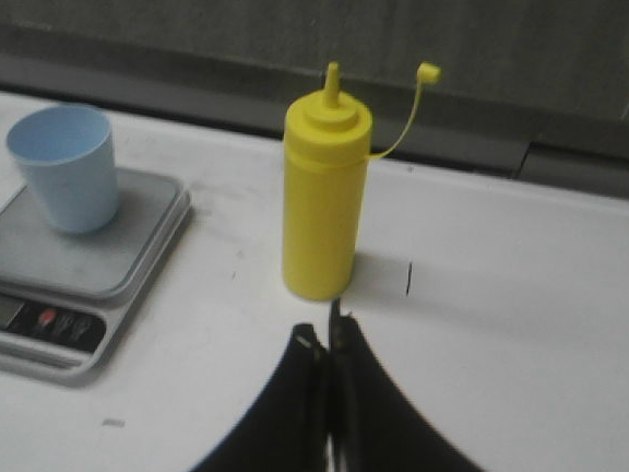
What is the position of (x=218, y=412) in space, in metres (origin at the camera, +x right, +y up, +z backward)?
(-0.068, -0.126, -0.392)

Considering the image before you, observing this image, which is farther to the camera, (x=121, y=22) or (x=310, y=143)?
(x=121, y=22)

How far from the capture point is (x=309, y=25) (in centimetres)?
54.4

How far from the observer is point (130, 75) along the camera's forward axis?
607 mm

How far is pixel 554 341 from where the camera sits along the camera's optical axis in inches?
17.70

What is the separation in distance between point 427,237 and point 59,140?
341mm

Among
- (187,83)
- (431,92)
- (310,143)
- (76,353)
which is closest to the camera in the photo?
(310,143)

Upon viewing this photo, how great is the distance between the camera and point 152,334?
0.432 metres

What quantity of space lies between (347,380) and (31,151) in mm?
414

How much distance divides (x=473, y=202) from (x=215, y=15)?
33.7 centimetres

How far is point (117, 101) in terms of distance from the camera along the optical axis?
64.3 centimetres

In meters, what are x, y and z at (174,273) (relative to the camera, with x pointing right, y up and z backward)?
(-0.124, -0.033, -0.477)

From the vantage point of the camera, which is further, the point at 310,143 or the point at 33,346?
the point at 33,346

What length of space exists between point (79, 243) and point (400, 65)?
35.0 cm

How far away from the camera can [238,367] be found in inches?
16.44

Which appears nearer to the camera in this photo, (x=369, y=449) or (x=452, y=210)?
(x=369, y=449)

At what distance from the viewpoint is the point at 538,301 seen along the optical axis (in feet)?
1.573

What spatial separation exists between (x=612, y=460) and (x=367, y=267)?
0.233 metres

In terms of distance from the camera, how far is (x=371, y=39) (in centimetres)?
53.6

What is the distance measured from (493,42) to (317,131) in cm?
25.2

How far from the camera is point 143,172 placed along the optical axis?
513 millimetres

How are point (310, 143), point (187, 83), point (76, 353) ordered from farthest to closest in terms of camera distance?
point (187, 83), point (76, 353), point (310, 143)

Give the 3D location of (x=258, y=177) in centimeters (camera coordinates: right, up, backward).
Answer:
(-6.1, 6.3, -57.8)
